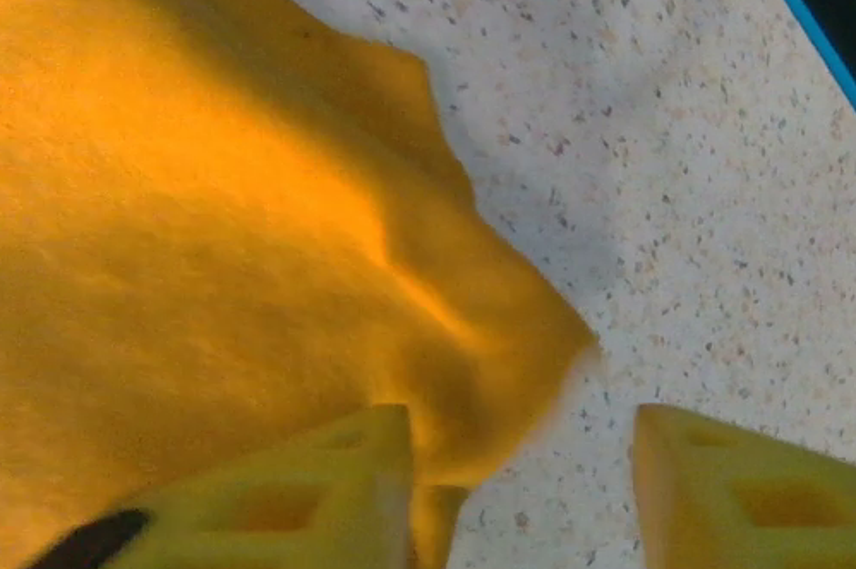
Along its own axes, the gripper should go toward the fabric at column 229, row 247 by 5 cm left and 1 cm up.
